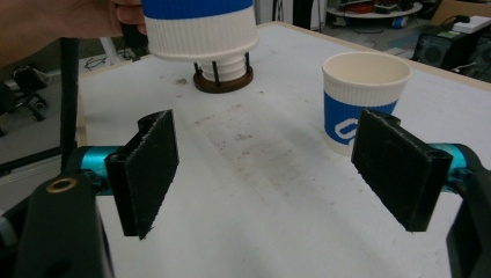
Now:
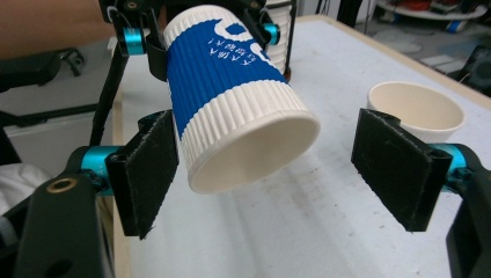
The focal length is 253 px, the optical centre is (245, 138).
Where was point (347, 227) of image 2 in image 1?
[328, 197]
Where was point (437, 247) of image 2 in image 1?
hidden
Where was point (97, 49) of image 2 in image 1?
[60, 90]
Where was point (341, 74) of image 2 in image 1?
[300, 66]
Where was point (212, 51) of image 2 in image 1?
moved
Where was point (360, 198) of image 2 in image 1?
[336, 169]
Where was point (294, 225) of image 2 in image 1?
[276, 205]
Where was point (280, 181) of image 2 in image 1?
[256, 167]
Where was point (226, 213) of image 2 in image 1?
[205, 207]
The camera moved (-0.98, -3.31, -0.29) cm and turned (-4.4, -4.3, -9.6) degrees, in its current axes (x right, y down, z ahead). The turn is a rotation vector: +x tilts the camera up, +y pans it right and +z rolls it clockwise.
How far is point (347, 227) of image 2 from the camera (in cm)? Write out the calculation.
Match in image 1: (328, 197)
Lens distortion: small
With the camera's turn undone = (328, 197) rotated by (4.4, 4.3, 9.6) degrees = (338, 193)
Parallax in y = 193 - 227 = -34 px
Pixels from centre = 193 - 138 = 55 px
Depth = (focal length * move down - pixels from centre * move ahead) / parallax = (253 * (-3.31) - 55 * (-0.29)) / (-34) = (-837.43 - (-15.95)) / (-34) = -821.48 / (-34) = 24.2 cm
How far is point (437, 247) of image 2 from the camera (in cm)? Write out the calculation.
Match in image 1: hidden, so can't triangulate
Depth by eye: about 22.2 cm
